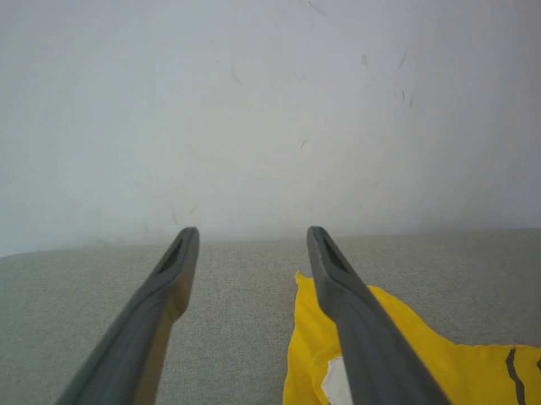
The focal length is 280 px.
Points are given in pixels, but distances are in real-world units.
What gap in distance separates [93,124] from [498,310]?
583 mm

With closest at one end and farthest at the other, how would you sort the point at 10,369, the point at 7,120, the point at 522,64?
the point at 10,369
the point at 7,120
the point at 522,64

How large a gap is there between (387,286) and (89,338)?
1.064 ft

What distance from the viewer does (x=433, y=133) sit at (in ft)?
1.669

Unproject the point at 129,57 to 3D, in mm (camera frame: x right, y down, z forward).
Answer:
(-197, -203, 374)

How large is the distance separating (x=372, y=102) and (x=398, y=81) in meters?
0.051

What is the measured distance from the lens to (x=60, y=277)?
35.0cm

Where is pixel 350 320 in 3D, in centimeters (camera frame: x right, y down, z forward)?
(2.0, 3.0, 7.1)

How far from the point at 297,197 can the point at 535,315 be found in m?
0.358

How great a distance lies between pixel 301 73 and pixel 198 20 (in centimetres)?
16.2

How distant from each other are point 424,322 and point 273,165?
1.038 feet

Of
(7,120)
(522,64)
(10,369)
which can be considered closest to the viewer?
(10,369)

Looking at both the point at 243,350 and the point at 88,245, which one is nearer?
the point at 243,350

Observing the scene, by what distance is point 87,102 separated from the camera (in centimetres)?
39.4

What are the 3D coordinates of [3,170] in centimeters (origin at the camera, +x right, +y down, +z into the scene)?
(-43.1, -5.1, 42.2)

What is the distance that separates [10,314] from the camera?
294mm

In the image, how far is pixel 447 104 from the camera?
19.05 inches

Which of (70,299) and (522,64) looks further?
(522,64)

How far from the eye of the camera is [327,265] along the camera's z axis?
3.36 inches

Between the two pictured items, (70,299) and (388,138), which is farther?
(388,138)

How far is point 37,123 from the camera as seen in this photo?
1.300 ft

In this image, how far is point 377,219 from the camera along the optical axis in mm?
594

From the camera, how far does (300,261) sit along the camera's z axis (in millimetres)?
379
